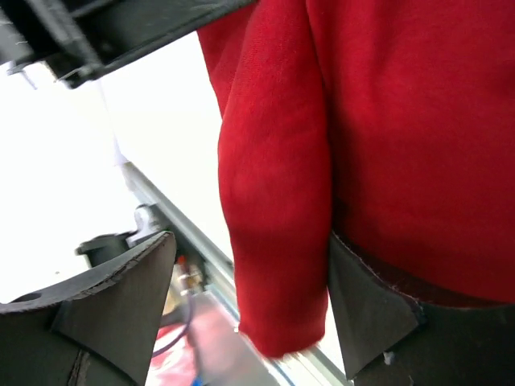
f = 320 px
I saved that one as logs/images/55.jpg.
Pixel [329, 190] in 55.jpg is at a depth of 5.3 inches.
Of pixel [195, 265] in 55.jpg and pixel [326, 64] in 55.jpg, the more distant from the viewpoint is pixel [195, 265] in 55.jpg.
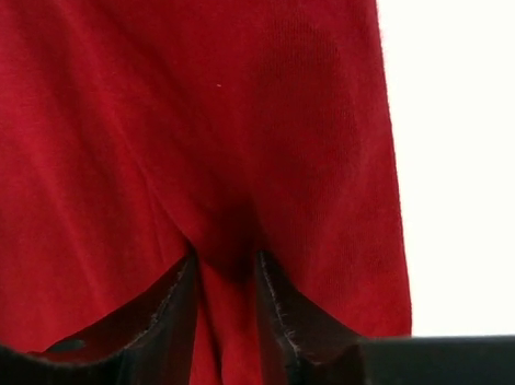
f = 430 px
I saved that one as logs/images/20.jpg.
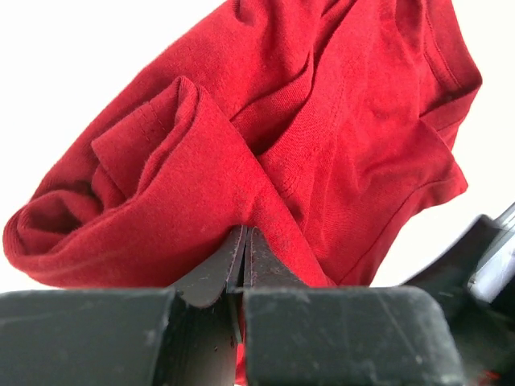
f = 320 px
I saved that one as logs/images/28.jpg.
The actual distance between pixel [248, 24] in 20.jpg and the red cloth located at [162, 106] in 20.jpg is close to 1.3 inches.
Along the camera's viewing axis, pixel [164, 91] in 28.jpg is 4.4 inches out.
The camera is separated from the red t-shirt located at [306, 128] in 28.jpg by 5.7 inches.
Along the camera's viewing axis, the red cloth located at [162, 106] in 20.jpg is 5.1 inches out.
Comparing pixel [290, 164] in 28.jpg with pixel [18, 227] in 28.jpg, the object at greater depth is pixel [290, 164] in 28.jpg.
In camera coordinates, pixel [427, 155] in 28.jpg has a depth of 9.0 inches.
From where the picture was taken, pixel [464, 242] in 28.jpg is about 8.3 inches away.
